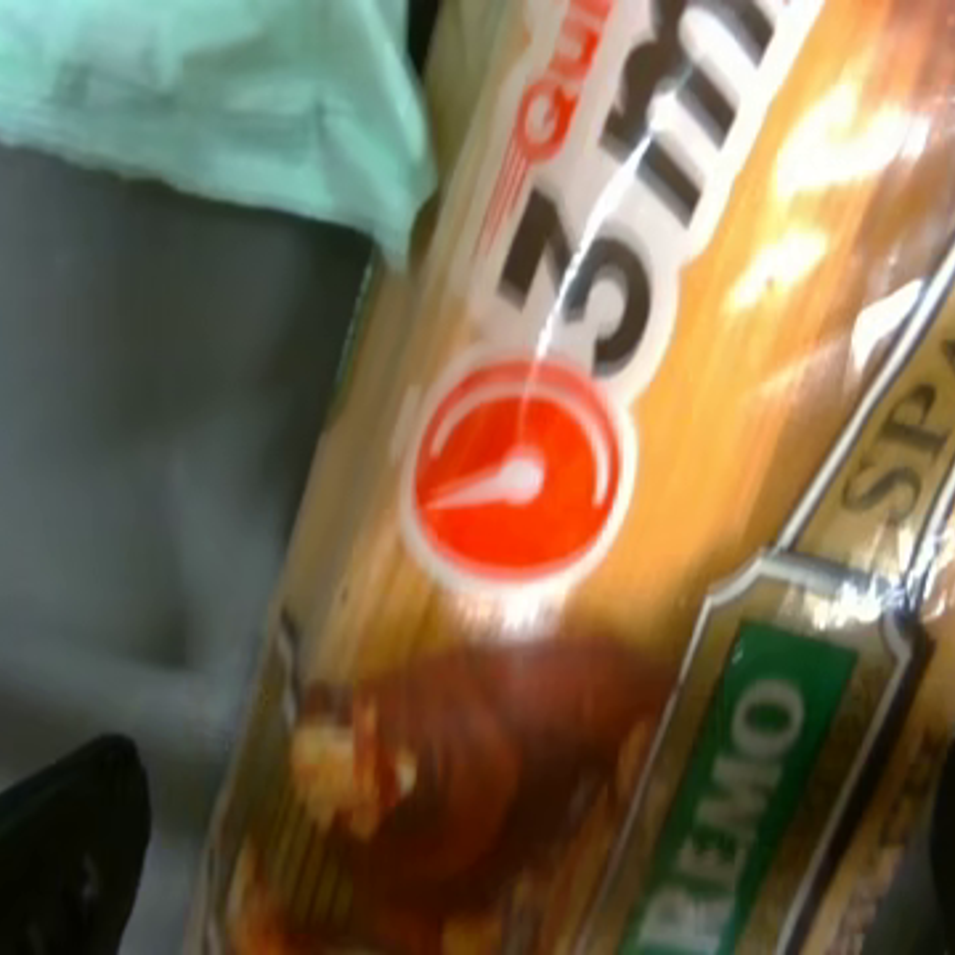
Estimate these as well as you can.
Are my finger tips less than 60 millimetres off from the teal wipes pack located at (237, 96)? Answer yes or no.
no
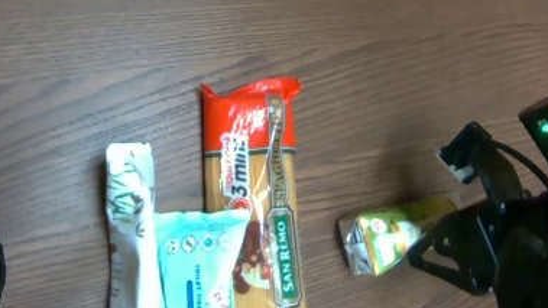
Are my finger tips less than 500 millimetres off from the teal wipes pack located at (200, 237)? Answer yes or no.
yes
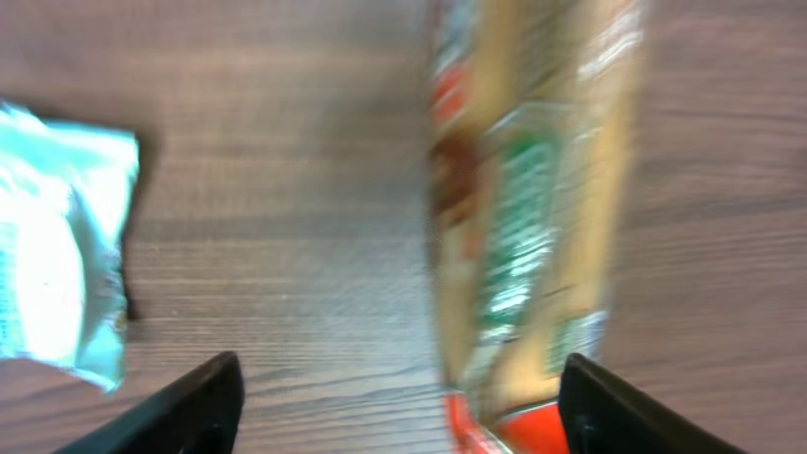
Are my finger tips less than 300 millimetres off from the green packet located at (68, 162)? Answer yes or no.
yes
